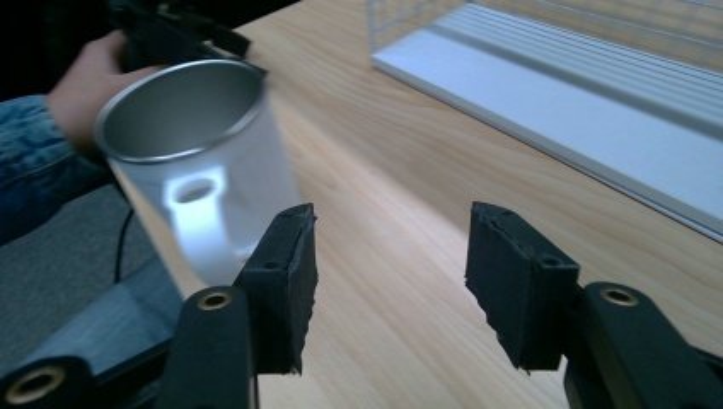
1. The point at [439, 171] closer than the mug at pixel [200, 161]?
No
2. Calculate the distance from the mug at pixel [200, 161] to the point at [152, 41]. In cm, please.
A string stretched from the mug at pixel [200, 161] to the point at [152, 41] would measure 21.1cm.
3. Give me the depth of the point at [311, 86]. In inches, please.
The point at [311, 86] lies at roughly 14.7in from the camera.
